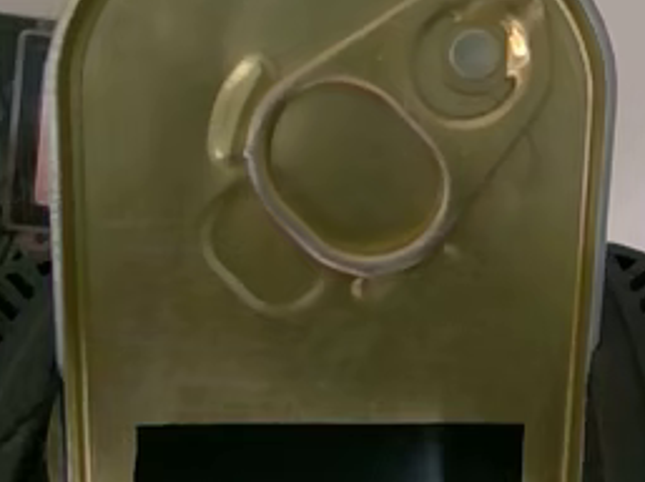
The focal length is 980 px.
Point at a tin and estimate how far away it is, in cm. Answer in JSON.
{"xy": [335, 119], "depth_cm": 10.0}
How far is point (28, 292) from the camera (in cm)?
11.3
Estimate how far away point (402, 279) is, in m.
0.102
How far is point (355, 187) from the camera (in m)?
0.101
